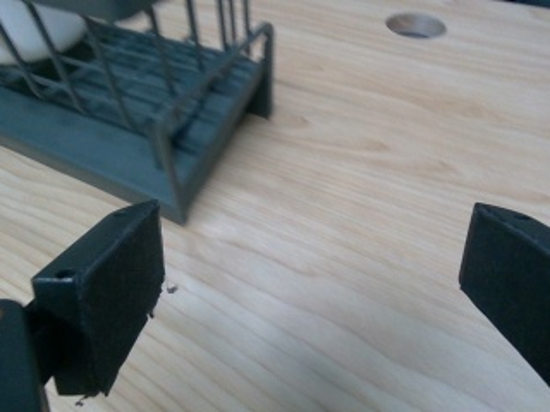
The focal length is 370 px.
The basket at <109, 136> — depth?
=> 192 millimetres from the camera.
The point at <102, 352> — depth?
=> 66 millimetres from the camera.
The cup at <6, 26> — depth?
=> 182 millimetres from the camera.
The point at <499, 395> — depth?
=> 131 millimetres from the camera.
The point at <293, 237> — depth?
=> 174 millimetres from the camera.
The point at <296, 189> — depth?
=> 194 millimetres from the camera.
